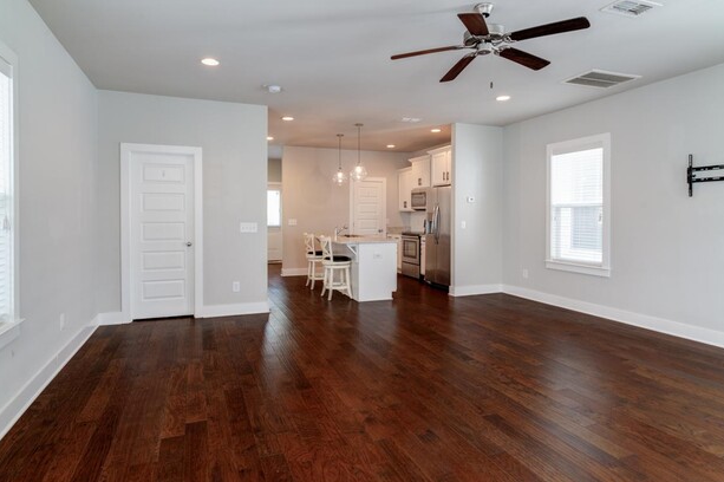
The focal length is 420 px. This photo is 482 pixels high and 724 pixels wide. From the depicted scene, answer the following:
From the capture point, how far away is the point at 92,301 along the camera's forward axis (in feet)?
15.6

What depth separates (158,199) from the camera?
5195 millimetres

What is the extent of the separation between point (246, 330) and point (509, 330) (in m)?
2.99

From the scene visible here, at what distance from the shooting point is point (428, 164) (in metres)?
8.38

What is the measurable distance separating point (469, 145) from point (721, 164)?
3.33 metres

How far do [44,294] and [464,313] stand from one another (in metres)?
4.52

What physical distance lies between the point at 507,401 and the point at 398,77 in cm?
330

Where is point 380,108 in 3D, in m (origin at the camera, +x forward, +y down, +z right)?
(5.69, -1.81, 0.26)

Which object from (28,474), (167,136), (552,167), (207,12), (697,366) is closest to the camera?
(28,474)

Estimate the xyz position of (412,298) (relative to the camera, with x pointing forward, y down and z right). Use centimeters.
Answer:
(668, 91, 81)

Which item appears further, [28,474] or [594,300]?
[594,300]

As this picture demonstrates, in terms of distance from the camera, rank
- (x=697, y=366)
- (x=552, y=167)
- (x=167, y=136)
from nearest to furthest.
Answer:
(x=697, y=366) → (x=167, y=136) → (x=552, y=167)

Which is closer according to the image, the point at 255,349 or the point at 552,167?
the point at 255,349

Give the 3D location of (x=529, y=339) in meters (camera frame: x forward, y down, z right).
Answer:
(4.40, 1.03, 1.76)

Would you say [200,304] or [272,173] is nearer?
[200,304]

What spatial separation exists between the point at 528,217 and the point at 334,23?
4618mm

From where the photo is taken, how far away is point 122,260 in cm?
502

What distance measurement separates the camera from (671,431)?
252cm

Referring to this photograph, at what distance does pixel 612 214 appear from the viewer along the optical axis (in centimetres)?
526

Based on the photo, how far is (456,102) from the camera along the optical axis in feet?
17.9

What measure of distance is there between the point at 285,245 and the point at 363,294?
3.06 metres

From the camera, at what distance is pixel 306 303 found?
6.27m

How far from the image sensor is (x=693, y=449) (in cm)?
233
